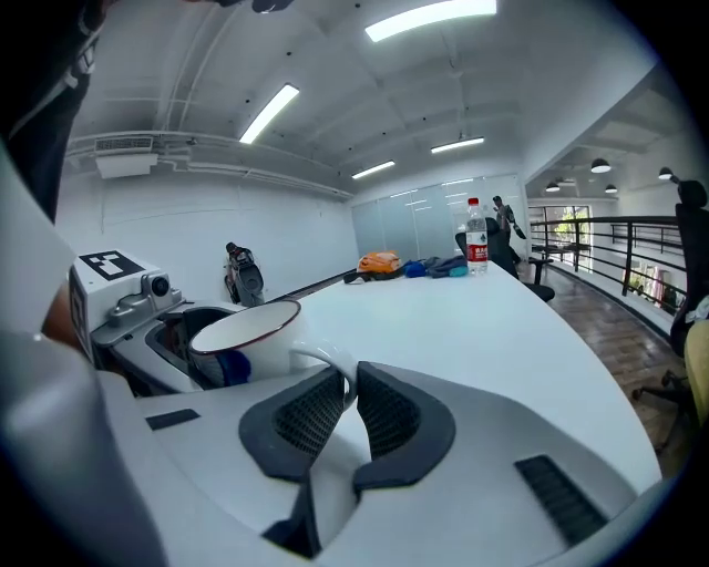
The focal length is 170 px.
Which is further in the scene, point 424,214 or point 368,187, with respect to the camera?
point 368,187

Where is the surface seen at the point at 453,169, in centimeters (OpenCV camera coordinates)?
(284.2, -307.5, 377.4)

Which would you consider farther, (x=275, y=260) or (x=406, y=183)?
(x=406, y=183)

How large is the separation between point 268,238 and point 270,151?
208.8 cm

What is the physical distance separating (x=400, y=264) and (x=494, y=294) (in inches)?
13.95

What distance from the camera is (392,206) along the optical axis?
5.01 meters

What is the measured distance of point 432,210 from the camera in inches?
172.97

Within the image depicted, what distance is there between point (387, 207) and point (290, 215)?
118.35 inches

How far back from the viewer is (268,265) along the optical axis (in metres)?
3.61

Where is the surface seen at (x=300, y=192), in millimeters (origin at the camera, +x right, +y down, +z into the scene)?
(-1439, -2448, 4265)

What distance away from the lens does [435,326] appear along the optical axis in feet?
0.82

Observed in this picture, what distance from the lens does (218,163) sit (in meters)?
2.20

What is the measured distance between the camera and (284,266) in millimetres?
3940

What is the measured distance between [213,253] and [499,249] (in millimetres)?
4274

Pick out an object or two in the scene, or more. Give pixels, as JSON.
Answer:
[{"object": "water bottle", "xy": [476, 249]}, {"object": "cup", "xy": [246, 333]}]

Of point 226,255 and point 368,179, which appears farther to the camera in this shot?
point 368,179

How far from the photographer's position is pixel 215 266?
8.862ft

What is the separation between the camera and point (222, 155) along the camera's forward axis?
2.23 meters
